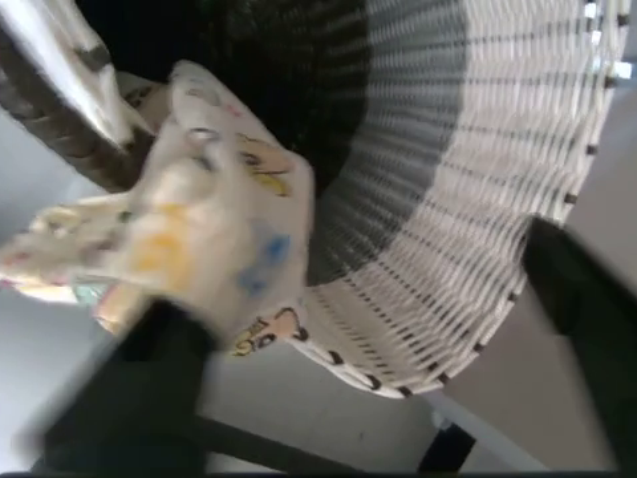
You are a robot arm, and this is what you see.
- So is pixel (374, 416) further from the camera than 1400 millimeters, would you say? Answer yes or no.
- No
- I want the one farther from the camera, pixel (41, 345) or pixel (446, 445).
- Pixel (446, 445)
- What's the depth to pixel (390, 340)? Answer in mm.
- 335 millimeters
- I'd like the distance from the camera to pixel (466, 418). Answer in mm.
- 841 millimeters
- What's the spatial distance between pixel (466, 418) and pixel (552, 82)? Answer in mm.
- 724 millimeters
- Checking: how far is pixel (238, 85) from my camera right now? Answer in mm.
- 557 millimeters
- Next, the distance between pixel (390, 340) and pixel (446, 445). Answer in mm.
- 838 millimeters
- How far from pixel (41, 345) is pixel (374, 416)? Answer in mm.
- 657 millimeters
